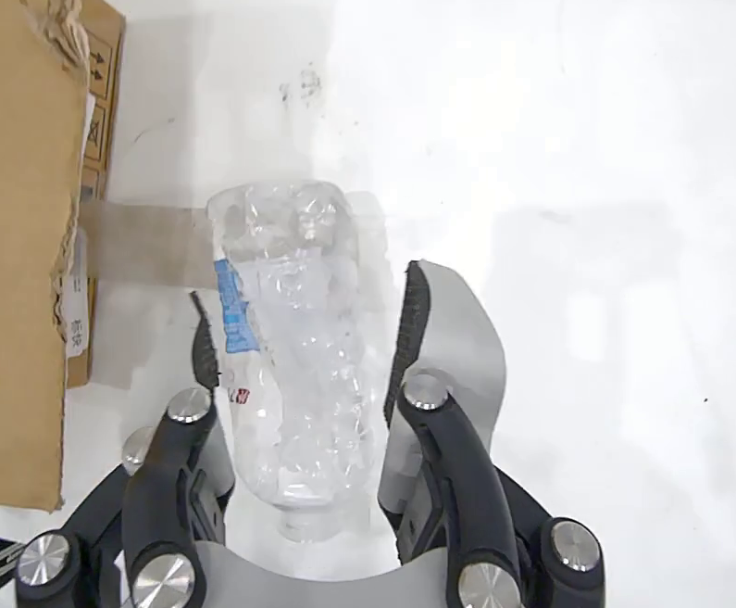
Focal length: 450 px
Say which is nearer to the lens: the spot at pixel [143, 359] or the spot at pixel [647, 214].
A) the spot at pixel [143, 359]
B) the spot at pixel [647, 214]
B)
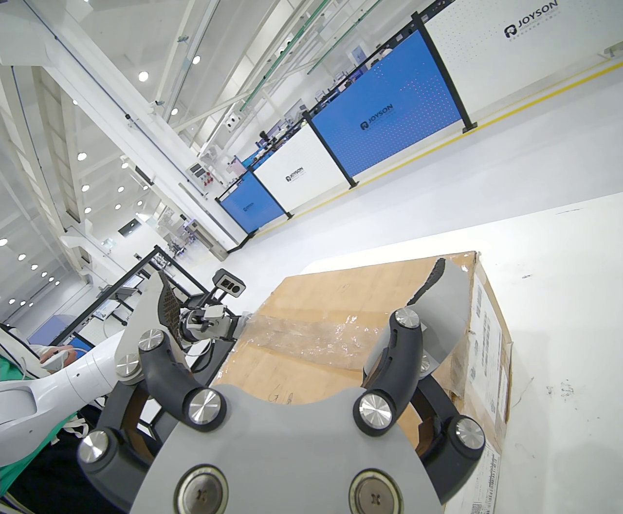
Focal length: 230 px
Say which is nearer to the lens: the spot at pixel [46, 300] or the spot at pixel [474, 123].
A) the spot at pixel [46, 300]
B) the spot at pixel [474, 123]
B)
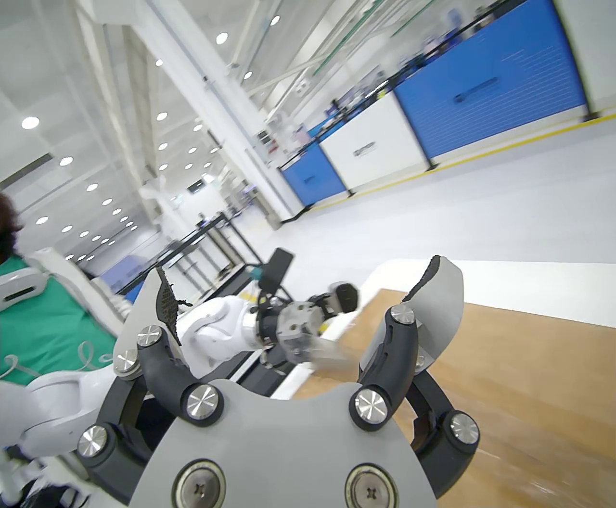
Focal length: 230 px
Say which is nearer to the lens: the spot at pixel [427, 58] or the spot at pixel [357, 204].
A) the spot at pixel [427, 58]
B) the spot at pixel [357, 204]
A)
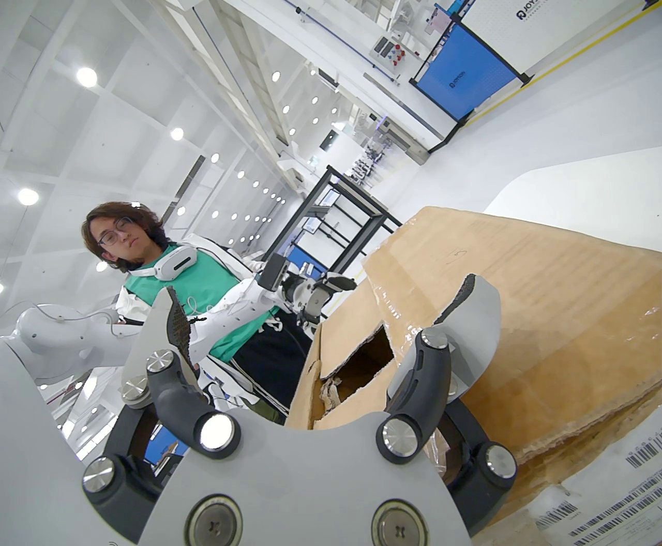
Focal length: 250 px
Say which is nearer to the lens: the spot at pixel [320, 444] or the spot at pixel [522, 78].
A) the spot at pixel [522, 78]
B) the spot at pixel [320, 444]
B)
